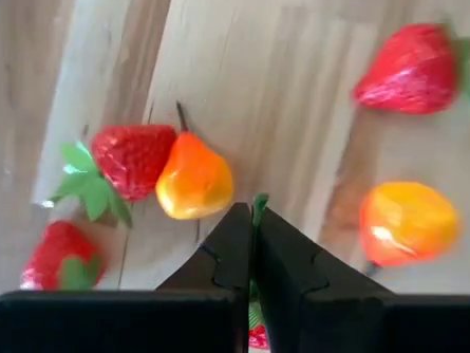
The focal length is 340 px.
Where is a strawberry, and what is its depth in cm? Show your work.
Location: (415, 79)
Opposite edges: (446, 108), (448, 26)
Size in pixels = sqrt((448 - 446)^2 + (108 - 26)^2) = 82 px
Physical size: about 2.6 cm
Distance = focal length * physical size / size in pixels = 340 * 2.6 / 82 = 10.8 cm
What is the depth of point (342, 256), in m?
0.145
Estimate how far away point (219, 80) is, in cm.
14.8
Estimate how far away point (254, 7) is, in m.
0.144
